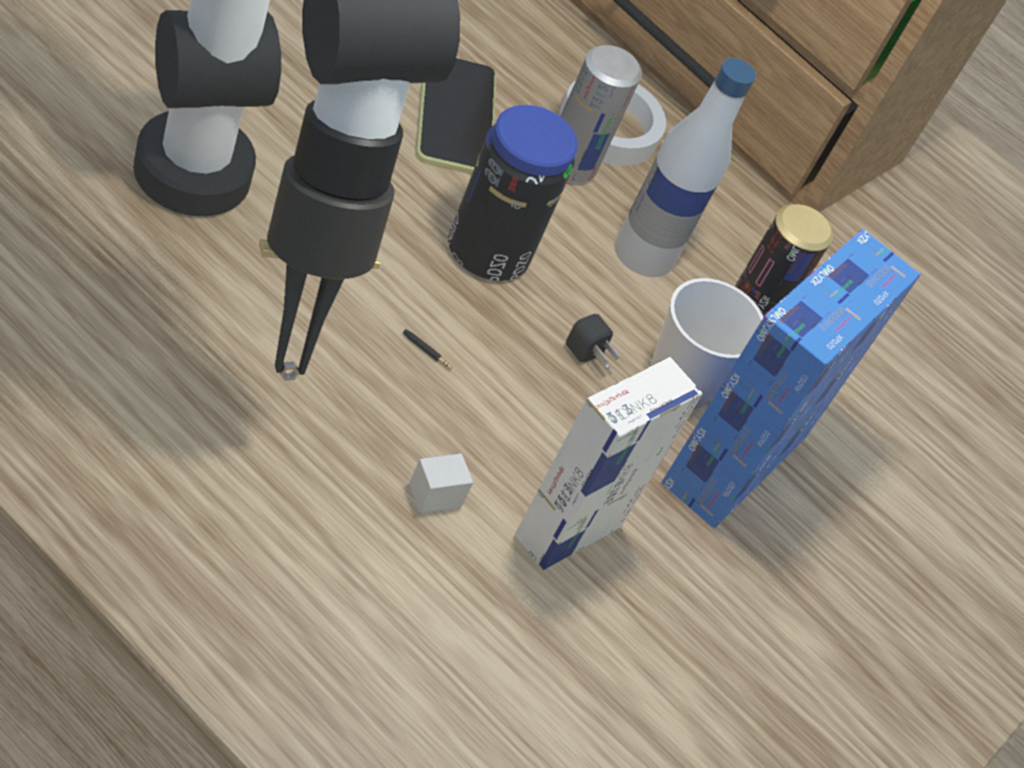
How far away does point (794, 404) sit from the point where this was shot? Around 1.35 m.
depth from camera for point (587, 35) Around 1.83 m.
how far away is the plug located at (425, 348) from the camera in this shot Around 1.50 m.
